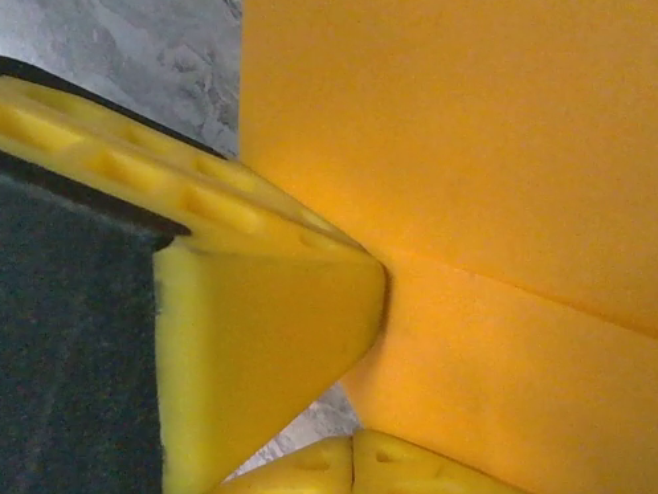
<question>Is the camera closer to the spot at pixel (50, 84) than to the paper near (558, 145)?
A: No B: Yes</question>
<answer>A</answer>
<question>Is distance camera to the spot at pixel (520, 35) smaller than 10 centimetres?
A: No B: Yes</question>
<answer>B</answer>
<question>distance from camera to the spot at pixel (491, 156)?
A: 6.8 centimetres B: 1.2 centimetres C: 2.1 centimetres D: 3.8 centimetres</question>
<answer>A</answer>
